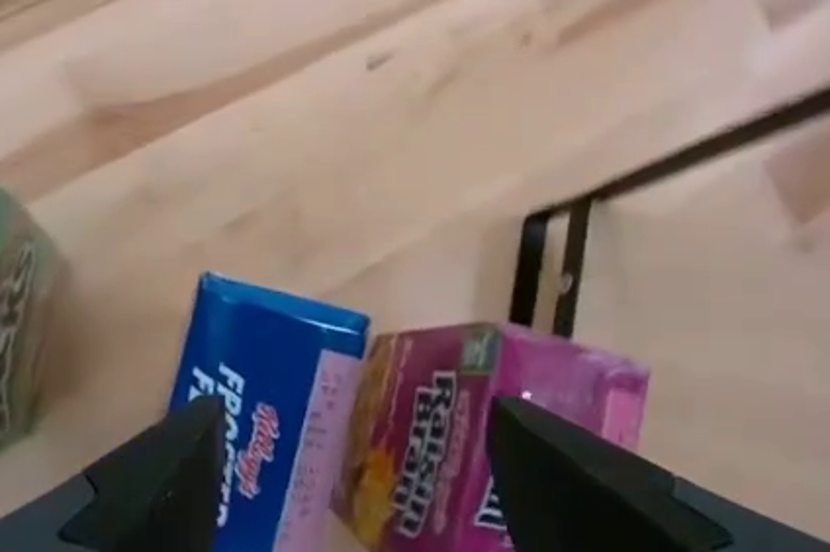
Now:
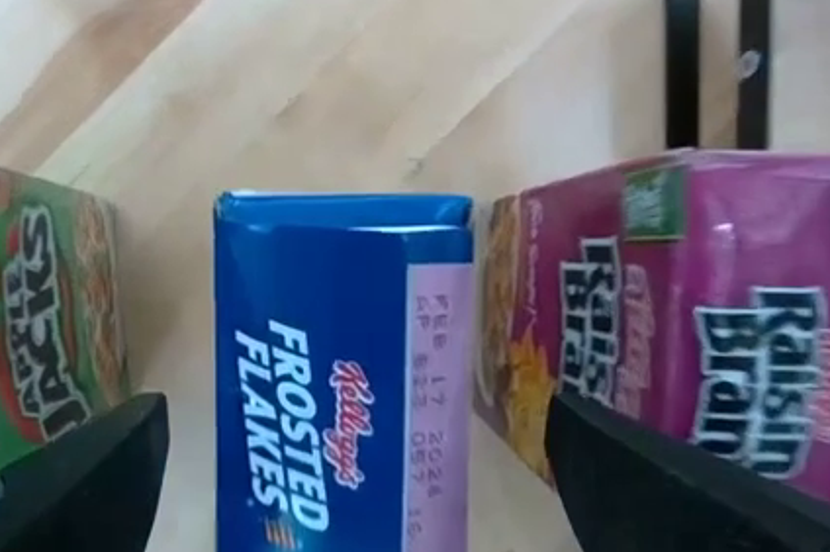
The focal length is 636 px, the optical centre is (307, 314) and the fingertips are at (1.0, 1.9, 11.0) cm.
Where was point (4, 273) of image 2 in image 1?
out of view
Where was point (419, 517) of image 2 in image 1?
[289, 530]
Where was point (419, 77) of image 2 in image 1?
[339, 227]
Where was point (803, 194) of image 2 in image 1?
[564, 367]
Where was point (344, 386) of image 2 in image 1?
[261, 421]
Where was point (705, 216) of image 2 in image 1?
[508, 367]
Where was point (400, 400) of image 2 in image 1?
[296, 440]
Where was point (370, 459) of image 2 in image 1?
[266, 478]
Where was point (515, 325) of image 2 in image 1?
[375, 434]
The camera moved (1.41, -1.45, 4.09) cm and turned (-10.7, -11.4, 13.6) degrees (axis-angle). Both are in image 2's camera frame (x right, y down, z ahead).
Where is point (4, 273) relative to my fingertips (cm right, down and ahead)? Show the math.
In image 1: out of view, so can't triangulate
Depth by eye ≈ 12.9 cm
Right of the camera = (x - centre x) * depth / focal length = (4 - 307) * 12.9 / 636 = -6.1 cm
Down from the camera = (y - centre y) * depth / focal length = (273 - 314) * 12.9 / 636 = -0.8 cm
From the fingertips = (right, down, depth) - fingertips = (-6.1, -0.8, 12.9) - (1.0, 1.9, 11.0) = (-7.1, -2.7, 1.9) cm
If I closed now, would that point be between the fingertips? no
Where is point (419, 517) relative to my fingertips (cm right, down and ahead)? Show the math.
In image 1: (289, 530)
Lens distortion: small
With the camera's turn undone = (289, 530) rotated by (10.7, 11.4, -13.6) degrees = (450, 391)
Parallax in y = 391 - 517 = -126 px
Pixels from centre = 391 - 314 = 77 px
Depth = (focal length * move down - pixels from centre * move ahead) / parallax = (636 * (-1.45) - 77 * 4.09) / (-126) = (-922.2 - 314.93) / (-126) = -1237.13 / (-126) = 9.8 cm
Right of the camera = (x - centre x) * depth / focal length = (419 - 307) * 9.8 / 636 = 1.7 cm
Down from the camera = (y - centre y) * depth / focal length = (517 - 314) * 9.8 / 636 = 3.1 cm
From the fingertips = (right, down, depth) - fingertips = (1.7, 3.1, 9.8) - (1.0, 1.9, 11.0) = (0.7, 1.2, -1.2) cm
If I closed now, would that point be between the fingertips? yes
